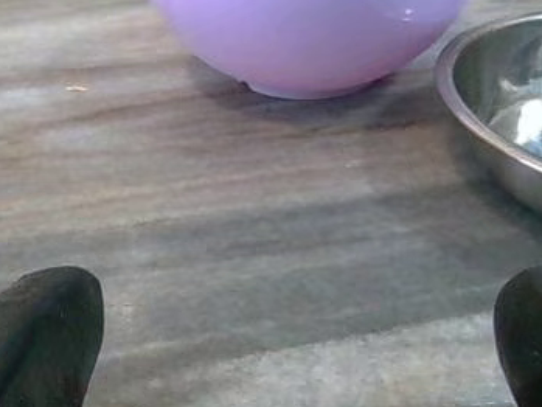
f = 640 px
Q: Is the spot at (409, 176) at less than 40 cm from the camera?
A: yes
Q: In this picture, how far from the camera is the spot at (199, 382)?
A: 14.7 cm
Q: Estimate the extra distance from the camera to the spot at (361, 80) compared with the spot at (135, 291).
A: 7.1 cm
